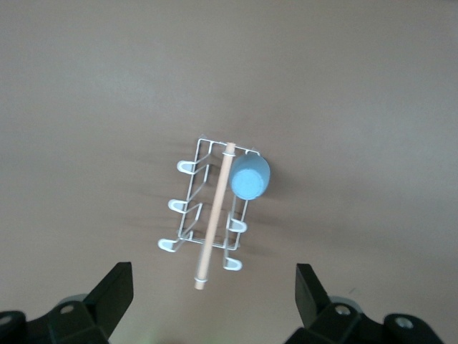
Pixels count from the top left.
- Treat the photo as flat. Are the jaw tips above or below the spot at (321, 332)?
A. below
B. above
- B
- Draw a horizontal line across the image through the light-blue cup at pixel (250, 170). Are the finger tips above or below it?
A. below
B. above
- A
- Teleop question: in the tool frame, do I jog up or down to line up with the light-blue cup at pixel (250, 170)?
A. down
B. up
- B
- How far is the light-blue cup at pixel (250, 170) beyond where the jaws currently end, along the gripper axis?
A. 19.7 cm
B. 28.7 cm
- B
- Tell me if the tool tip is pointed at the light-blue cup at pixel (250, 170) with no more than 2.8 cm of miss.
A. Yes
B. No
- B
